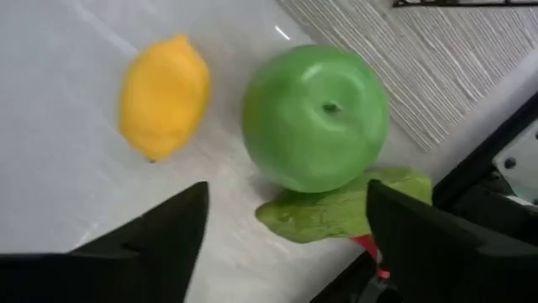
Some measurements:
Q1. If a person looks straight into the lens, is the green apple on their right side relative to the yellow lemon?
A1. no

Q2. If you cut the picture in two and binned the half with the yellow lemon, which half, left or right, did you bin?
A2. left

